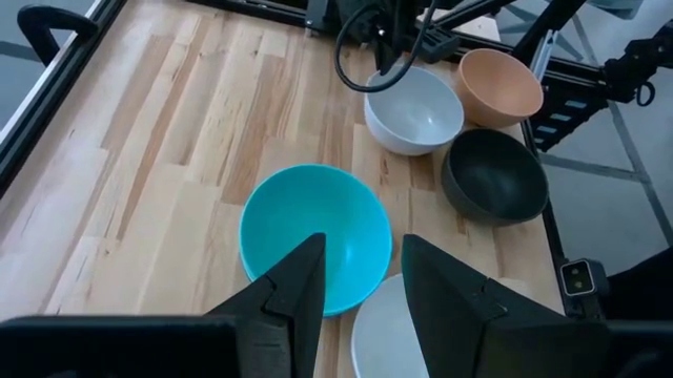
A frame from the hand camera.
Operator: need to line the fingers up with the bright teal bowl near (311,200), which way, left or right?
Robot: left
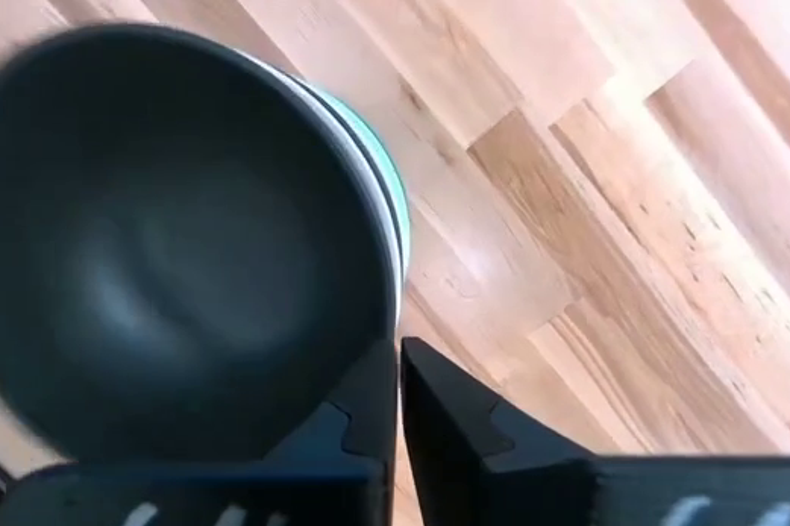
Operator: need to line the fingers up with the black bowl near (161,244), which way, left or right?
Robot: left
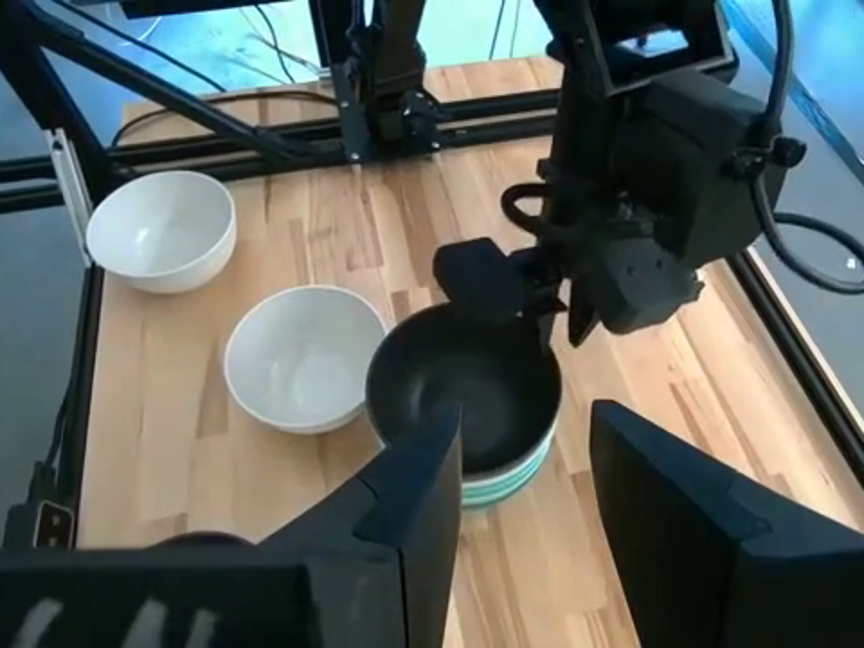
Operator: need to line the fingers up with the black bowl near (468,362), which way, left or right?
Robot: left
